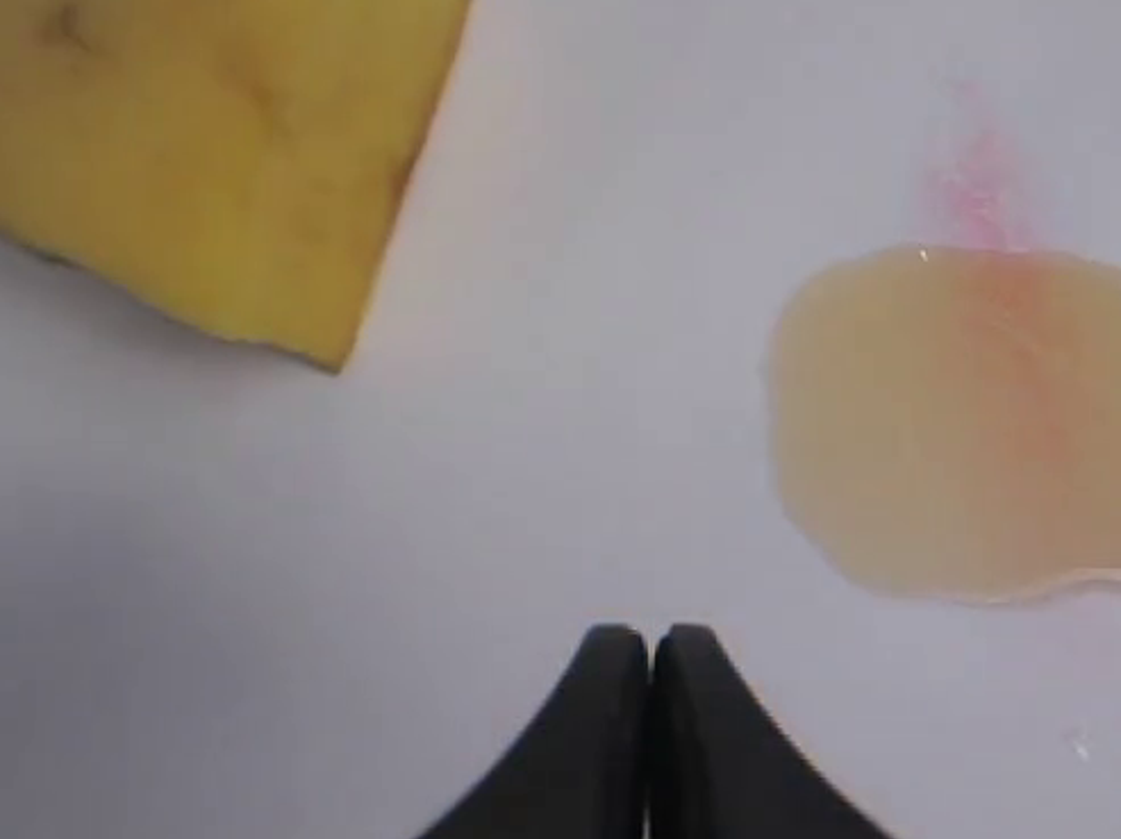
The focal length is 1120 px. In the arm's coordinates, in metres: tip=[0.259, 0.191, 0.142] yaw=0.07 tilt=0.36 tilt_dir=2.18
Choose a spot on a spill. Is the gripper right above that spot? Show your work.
Spill: at (997, 424)
Spot straight below the gripper: (749, 560)
Offset right in the picture ≈ 0.057 m
Offset up in the picture ≈ 0.034 m
Picture right, in the arm's axes = (cos(yaw), sin(yaw)) = (cos(0.07), sin(0.07)) = (0.998, 0.070)
Picture up, in the arm's axes = (-sin(yaw), cos(yaw)) = (-0.070, 0.998)
Move = offset right × picture right + offset up × picture up = 0.057 × (0.998, 0.070) + 0.034 × (-0.070, 0.998) = (0.055, 0.038) m
Target = tip + move = (0.259, 0.191) + (0.055, 0.038) = (0.314, 0.229) m
Distance to move = √(0.055² + 0.038²) = 0.067 m
Lined up (within 0.02 m)? 0.067 ≥ 0.02, so no
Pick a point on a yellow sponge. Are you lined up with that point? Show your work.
Yellow sponge: at (194, 123)
Spot straight below the gripper: (749, 560)
Offset right in the picture ≈ -0.110 m
Offset up in the picture ≈ 0.093 m
Picture right, in the arm's axes = (cos(yaw), sin(yaw)) = (cos(0.07), sin(0.07)) = (0.998, 0.070)
Picture up, in the arm's axes = (-sin(yaw), cos(yaw)) = (-0.070, 0.998)
Move = offset right × picture right + offset up × picture up = -0.110 × (0.998, 0.070) + 0.093 × (-0.070, 0.998) = (-0.116, 0.085) m
Target = tip + move = (0.259, 0.191) + (-0.116, 0.085) = (0.143, 0.276) m
Distance to move = √((-0.116)² + 0.085²) = 0.144 m
Lined up (within 0.02 m)? 0.144 ≥ 0.02, so no
